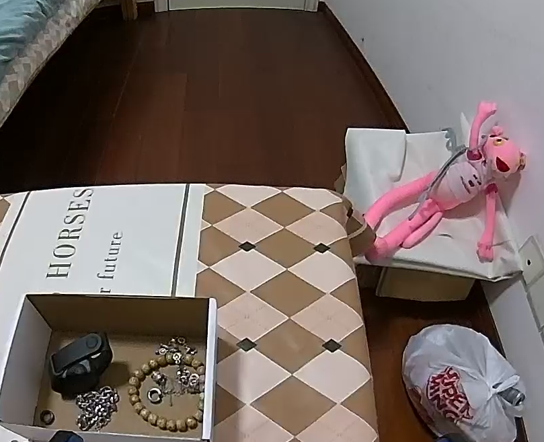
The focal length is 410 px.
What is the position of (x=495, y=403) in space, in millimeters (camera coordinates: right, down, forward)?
(416, 310, 625)

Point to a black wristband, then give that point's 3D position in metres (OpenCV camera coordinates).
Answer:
(80, 362), at (-0.162, 0.113, 0.306)

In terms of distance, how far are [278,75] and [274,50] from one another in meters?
0.271

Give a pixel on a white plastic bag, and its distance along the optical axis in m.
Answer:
[463,391], 0.616 m

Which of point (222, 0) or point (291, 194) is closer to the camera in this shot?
point (291, 194)

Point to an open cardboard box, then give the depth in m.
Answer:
[19,351], 0.299 m

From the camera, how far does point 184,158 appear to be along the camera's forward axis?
49.31 inches

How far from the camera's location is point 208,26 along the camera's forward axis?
2013 mm

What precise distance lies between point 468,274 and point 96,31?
2153 mm

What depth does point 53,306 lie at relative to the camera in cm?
33.6

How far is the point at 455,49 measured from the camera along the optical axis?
979mm

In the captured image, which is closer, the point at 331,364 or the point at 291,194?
the point at 331,364

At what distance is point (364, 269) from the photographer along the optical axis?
87.7cm

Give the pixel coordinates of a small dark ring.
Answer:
(46,416)

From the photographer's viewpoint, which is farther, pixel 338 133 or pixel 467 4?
pixel 338 133

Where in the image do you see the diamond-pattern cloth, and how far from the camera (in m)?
(282,398), 0.348 m

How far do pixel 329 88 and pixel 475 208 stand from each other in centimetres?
94.2

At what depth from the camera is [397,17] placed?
51.95 inches

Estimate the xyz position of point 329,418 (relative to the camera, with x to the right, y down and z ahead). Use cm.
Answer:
(5.3, 17.3, 33.8)

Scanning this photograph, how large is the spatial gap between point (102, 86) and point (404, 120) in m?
1.159

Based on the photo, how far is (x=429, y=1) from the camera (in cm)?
107.7

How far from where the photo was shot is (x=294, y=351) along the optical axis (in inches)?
14.99

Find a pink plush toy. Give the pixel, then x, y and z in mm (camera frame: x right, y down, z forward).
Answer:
(456, 196), at (399, -68, 844)
